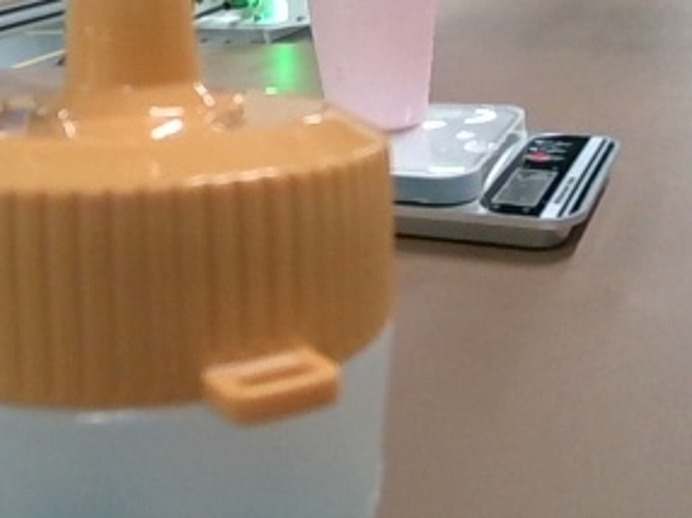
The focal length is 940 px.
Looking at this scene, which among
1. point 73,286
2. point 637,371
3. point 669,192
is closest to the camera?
point 73,286

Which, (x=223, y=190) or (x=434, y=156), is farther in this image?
(x=434, y=156)

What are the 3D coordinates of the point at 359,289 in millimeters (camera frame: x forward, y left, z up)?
(87, -1, -3)

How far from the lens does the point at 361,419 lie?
0.091m

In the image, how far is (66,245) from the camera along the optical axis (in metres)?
0.072

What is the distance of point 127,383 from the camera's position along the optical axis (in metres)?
0.076

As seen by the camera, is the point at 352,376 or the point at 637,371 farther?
the point at 637,371

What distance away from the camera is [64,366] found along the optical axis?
0.245 feet

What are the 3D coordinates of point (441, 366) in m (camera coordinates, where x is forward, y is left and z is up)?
(0.367, -0.035, -0.040)

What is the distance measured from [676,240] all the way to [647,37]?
52.2cm

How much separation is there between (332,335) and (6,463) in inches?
1.18

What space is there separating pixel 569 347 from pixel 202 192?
31.9 centimetres

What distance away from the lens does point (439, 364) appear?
0.369 m

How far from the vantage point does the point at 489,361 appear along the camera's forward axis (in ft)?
1.211

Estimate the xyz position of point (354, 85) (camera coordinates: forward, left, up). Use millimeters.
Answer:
(516, -4, 96)

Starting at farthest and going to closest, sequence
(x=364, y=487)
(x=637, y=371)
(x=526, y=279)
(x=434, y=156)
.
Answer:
(x=434, y=156)
(x=526, y=279)
(x=637, y=371)
(x=364, y=487)

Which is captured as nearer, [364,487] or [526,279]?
[364,487]

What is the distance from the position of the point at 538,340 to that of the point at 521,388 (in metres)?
0.037

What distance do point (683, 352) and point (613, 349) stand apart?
2.5 cm

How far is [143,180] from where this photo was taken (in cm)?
7.4

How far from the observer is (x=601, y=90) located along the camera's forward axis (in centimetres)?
74.2

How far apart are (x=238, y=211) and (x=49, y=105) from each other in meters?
0.026

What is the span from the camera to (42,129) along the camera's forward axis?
0.082 m
